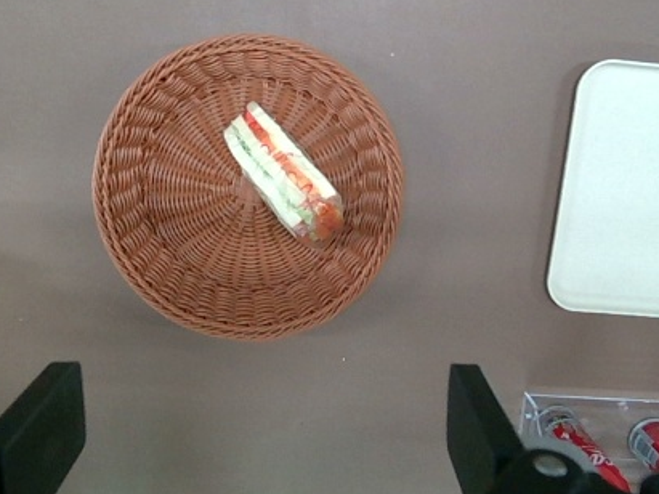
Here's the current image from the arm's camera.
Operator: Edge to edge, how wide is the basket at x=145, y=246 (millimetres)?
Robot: 291 mm
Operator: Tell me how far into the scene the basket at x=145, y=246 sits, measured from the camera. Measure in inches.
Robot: 24.3 in
